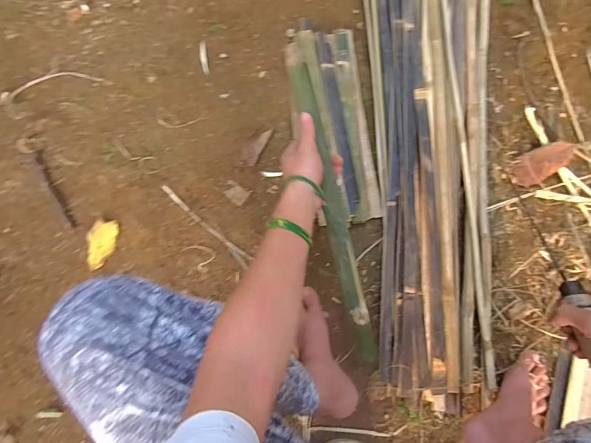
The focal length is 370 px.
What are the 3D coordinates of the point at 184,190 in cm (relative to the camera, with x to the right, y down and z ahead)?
(-23.0, -6.4, 77.7)

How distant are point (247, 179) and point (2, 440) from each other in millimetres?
690

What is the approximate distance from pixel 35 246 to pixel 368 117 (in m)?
0.736

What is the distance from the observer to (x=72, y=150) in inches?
31.68

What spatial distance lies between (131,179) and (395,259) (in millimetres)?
559

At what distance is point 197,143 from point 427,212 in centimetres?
50.1

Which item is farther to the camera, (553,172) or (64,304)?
(553,172)

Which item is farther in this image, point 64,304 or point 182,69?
point 182,69

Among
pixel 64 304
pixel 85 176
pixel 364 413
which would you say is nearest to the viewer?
pixel 64 304

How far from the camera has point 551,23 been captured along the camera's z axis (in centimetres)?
77.4

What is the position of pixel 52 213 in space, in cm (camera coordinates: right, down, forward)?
(-49.7, -1.7, 77.9)

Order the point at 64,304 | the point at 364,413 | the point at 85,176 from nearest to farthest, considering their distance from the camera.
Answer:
the point at 64,304, the point at 364,413, the point at 85,176

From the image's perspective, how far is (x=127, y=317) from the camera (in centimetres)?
39.6

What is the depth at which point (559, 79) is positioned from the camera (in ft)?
2.496

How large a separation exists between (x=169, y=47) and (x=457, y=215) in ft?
2.397

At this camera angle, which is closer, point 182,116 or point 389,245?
point 389,245

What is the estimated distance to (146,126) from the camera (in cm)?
81.0

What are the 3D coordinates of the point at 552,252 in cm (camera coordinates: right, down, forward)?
(52.5, 6.3, 72.7)

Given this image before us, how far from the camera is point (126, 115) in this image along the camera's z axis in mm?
817

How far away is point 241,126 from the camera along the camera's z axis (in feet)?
2.615

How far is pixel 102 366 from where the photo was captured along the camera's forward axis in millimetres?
371

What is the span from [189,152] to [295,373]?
1.634 feet

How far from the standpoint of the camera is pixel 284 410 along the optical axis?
0.556 m
